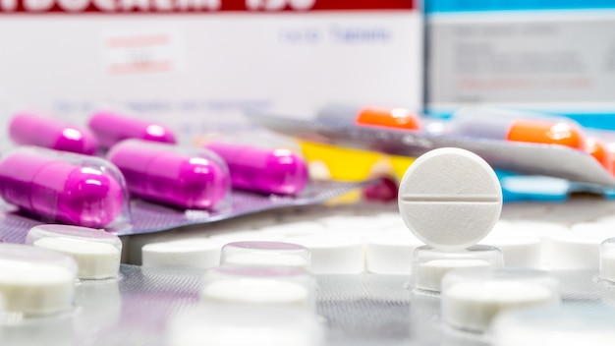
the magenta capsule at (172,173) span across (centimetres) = 0.7
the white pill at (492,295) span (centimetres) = 1.0
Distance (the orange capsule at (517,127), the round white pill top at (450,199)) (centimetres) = 5.1
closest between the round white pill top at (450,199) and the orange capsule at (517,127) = round white pill top
